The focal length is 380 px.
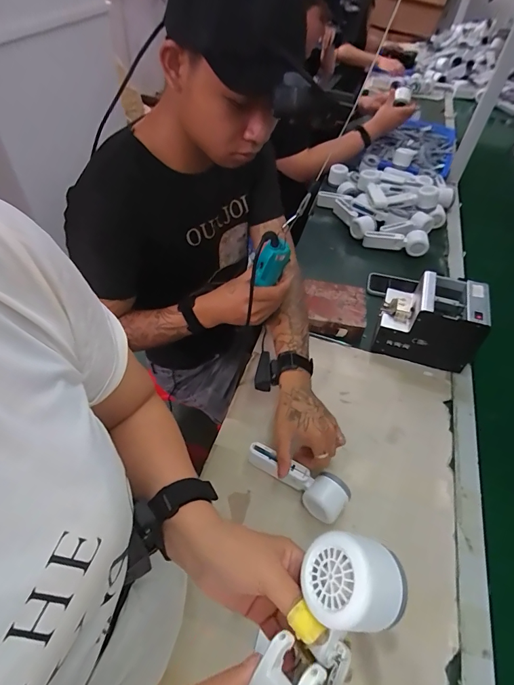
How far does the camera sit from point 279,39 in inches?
16.51

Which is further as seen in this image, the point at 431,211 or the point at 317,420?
the point at 431,211

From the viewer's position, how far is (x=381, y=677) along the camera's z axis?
18.37 inches

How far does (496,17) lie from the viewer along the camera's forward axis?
1.654m

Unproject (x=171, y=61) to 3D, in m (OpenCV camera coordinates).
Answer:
(-0.104, -0.341, 0.464)

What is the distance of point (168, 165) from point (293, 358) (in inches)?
14.23

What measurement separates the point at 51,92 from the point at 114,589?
113.9cm

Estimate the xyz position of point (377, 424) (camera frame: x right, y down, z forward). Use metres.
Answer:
(0.218, 0.148, 0.693)

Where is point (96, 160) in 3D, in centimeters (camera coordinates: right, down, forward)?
(-25.3, -28.8, 60.4)

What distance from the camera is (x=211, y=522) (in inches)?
12.53

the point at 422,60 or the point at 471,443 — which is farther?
the point at 422,60

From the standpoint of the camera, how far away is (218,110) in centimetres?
48.0

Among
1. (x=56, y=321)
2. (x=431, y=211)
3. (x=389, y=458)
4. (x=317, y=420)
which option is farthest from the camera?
(x=431, y=211)

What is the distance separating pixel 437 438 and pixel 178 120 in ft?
2.140

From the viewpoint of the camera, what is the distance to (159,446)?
0.380m

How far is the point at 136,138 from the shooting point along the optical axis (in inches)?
22.57

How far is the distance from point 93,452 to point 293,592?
17.4 centimetres

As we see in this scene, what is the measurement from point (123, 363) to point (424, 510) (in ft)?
1.719

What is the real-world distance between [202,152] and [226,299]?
0.720ft

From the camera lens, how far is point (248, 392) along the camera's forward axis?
0.716 m

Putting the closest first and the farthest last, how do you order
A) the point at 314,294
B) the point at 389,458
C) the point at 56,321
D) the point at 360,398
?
the point at 56,321 < the point at 389,458 < the point at 360,398 < the point at 314,294

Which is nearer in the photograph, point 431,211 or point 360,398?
point 360,398

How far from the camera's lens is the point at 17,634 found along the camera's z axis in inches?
7.92
